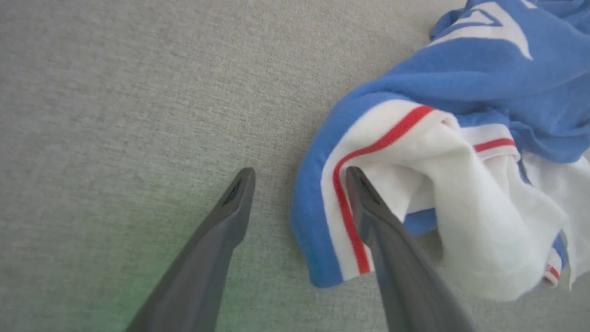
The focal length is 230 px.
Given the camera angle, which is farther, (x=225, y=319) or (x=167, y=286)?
(x=225, y=319)

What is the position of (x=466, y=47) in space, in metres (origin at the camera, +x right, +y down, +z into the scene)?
(0.085, -0.059, 0.111)

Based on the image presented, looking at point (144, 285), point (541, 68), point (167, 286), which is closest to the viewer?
point (167, 286)

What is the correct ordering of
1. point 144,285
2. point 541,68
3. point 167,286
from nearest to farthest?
point 167,286 → point 144,285 → point 541,68

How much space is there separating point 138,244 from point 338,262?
0.08 metres

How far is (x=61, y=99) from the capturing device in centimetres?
8.7

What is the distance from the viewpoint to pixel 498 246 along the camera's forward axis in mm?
91

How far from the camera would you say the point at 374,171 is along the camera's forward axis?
107 millimetres

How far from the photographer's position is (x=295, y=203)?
0.10m

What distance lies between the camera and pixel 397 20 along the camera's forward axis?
184 mm

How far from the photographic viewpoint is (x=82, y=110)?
0.09 metres

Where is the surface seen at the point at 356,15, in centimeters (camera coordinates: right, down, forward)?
(4.5, -11.2, 16.6)

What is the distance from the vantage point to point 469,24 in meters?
0.12

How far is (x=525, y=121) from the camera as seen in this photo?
132 mm

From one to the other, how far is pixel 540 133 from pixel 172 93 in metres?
0.21

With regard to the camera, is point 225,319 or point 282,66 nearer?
point 225,319

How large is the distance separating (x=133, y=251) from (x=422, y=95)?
0.457 ft

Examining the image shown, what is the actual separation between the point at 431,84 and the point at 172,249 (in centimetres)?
13.3

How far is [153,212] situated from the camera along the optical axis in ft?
0.29

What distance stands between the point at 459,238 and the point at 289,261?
7.3 centimetres

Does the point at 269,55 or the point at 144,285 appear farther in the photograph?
the point at 269,55

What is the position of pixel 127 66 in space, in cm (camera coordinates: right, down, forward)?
(-7.5, -4.5, 9.9)

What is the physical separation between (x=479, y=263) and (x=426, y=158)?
0.164 feet
